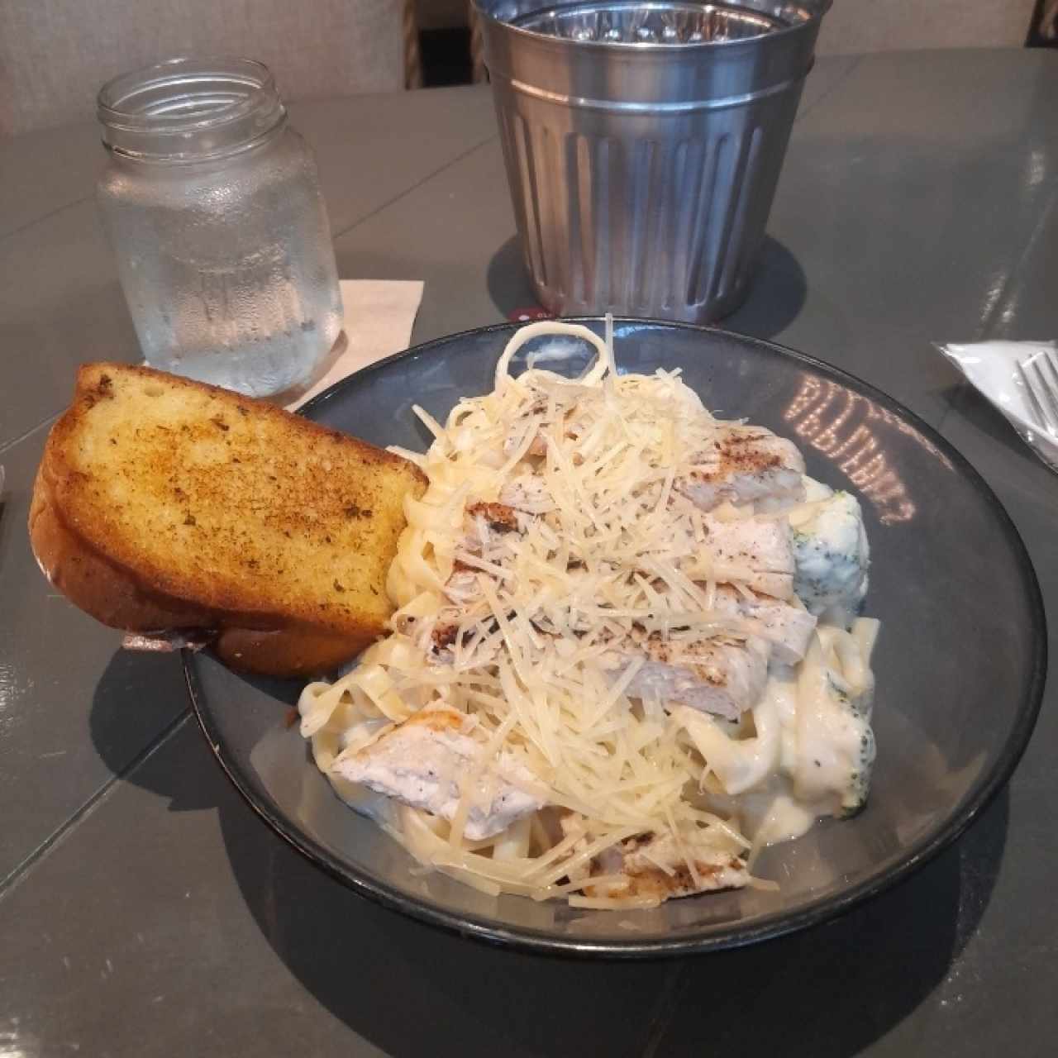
sensor-to-white napkin @ <369, 327> distance (metres): 0.614
sensor-to-grilled chicken slice @ <441, 770> distance (metres): 0.399
sensor-to-surface at <99, 5> distance (metres): 0.813
sensor-to-surface at <279, 691> distance (metres): 0.431
sensor-to-toasted bread crust distance (metres): 0.447
